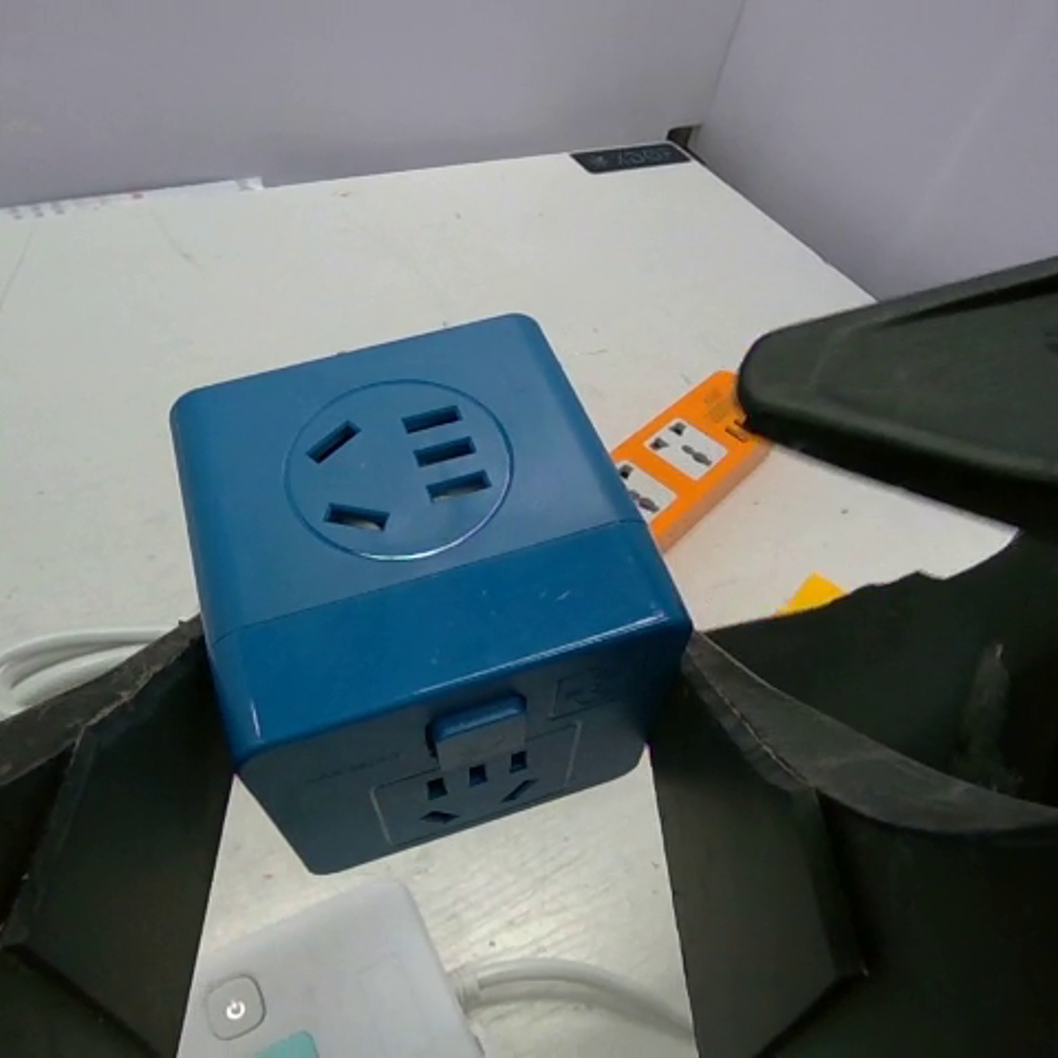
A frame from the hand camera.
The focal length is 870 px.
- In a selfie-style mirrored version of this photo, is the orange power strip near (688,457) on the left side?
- Yes
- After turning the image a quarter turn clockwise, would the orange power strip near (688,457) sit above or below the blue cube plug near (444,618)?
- Below
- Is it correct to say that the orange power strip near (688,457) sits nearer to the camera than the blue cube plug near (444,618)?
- No
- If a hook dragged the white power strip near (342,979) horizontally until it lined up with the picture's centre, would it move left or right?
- Right
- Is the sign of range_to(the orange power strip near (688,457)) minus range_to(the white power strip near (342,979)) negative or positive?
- Positive
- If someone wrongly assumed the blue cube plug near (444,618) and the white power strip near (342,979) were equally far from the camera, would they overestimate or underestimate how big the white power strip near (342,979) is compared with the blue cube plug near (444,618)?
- Underestimate
